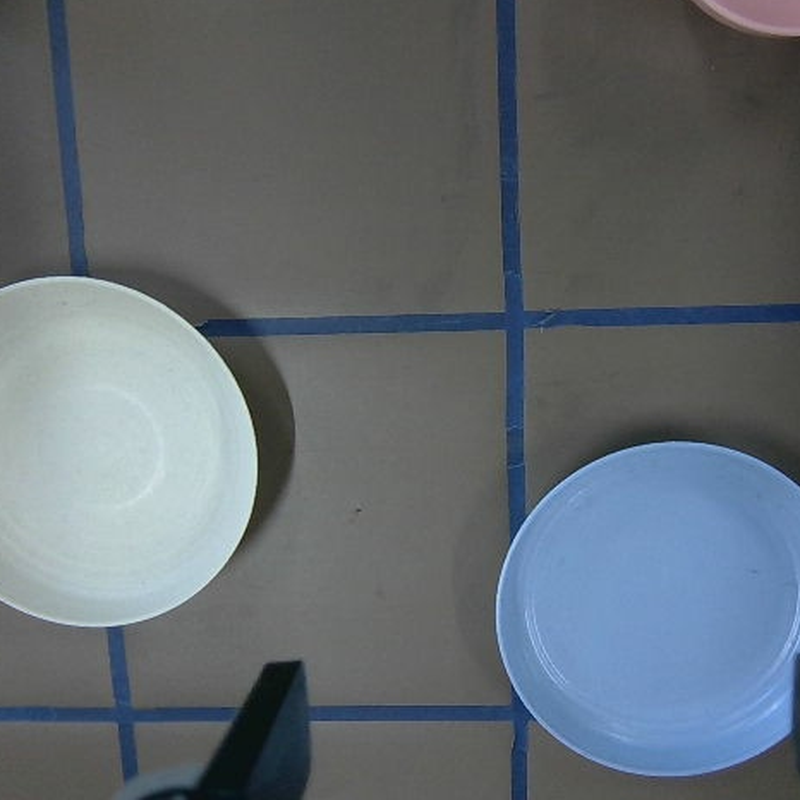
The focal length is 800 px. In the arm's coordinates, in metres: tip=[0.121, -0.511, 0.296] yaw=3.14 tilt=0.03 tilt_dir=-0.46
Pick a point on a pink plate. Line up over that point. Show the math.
Pink plate: pixel (775, 6)
Spot straight below the gripper: (524, 436)
Gap right in the image ≈ 0.133 m
Gap up in the image ≈ 0.227 m
Image right, in the arm's axes = (cos(yaw), sin(yaw)) = (cos(3.14), sin(3.14)) = (-1.000, 0.002)
Image up, in the arm's axes = (-sin(yaw), cos(yaw)) = (-0.002, -1.000)
Move = gap right × image right + gap up × image up = 0.133 × (-1.000, 0.002) + 0.227 × (-0.002, -1.000) = (-0.133, -0.227) m
Target = tip + move = (0.121, -0.511) + (-0.133, -0.227) = (-0.012, -0.738) m
Distance to move = √((-0.133)² + (-0.227)²) = 0.263 m
Lined up before the move (within 0.02 m)? 0.263 ≥ 0.02, so no
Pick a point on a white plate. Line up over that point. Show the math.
White plate: pixel (672, 577)
Spot straight below the gripper: (524, 436)
Gap right in the image ≈ 0.085 m
Gap up in the image ≈ -0.086 m
Image right, in the arm's axes = (cos(yaw), sin(yaw)) = (cos(3.14), sin(3.14)) = (-1.000, 0.002)
Image up, in the arm's axes = (-sin(yaw), cos(yaw)) = (-0.002, -1.000)
Move = gap right × image right + gap up × image up = 0.085 × (-1.000, 0.002) + (-0.086) × (-0.002, -1.000) = (-0.085, 0.086) m
Target = tip + move = (0.121, -0.511) + (-0.085, 0.086) = (0.036, -0.425) m
Distance to move = √((-0.085)² + 0.086²) = 0.121 m
Lined up before the move (within 0.02 m)? 0.121 ≥ 0.02, so no
